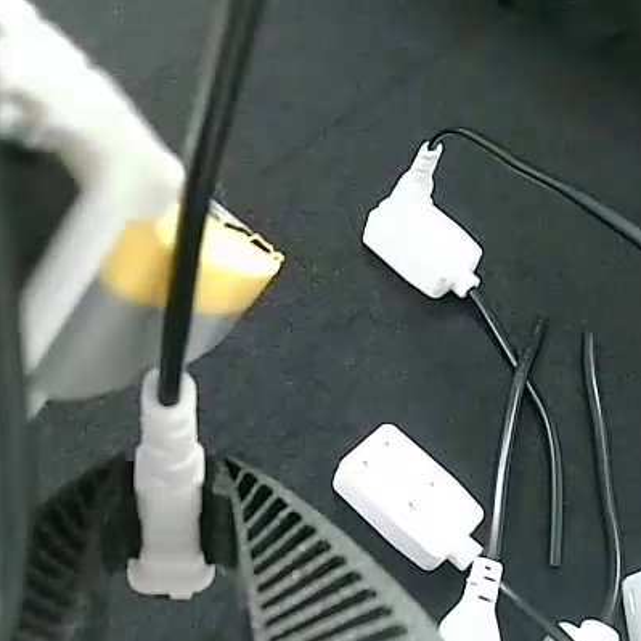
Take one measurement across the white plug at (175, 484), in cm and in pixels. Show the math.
Physical size: about 1.2 cm
Edges: (134, 482), (203, 486)
Apparent size = sqrt((203 - 134)^2 + (486 - 482)^2) = 69 px
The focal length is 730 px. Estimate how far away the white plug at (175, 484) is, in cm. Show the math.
Distance from the camera = focal length * physical size / apparent size = 730 * 1.2 / 69 = 12.7 cm
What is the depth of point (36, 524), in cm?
10.9
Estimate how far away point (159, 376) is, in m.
0.11
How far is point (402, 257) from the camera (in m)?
0.33
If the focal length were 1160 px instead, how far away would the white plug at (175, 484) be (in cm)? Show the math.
Distance from the camera = focal length * physical size / apparent size = 1160 * 1.2 / 69 = 20.2 cm
